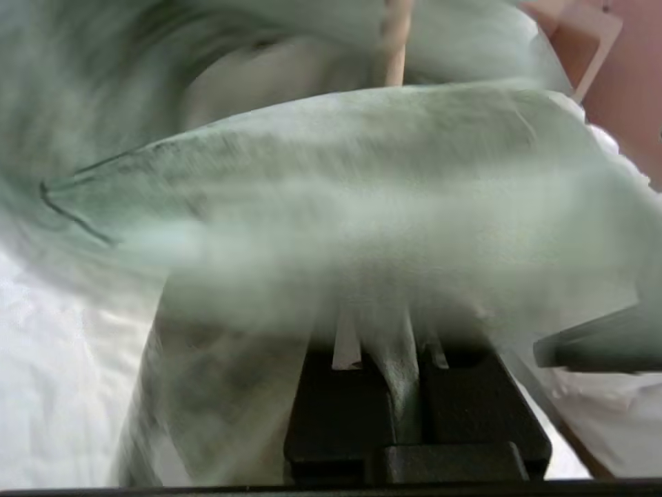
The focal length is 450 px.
Find the depth of point column 120, row 367.

Approx. 48.4 cm.

how far between point column 120, row 367 and point column 582, row 408

Approx. 104.1 cm.

Straight-line distance, point column 578, row 440 to point column 132, row 319?

Approx. 107.0 cm.

Find the depth of point column 582, row 408.

Approx. 105.2 cm.

From this vantage point, how far off is point column 652, row 440?

Approx. 92.0 cm.

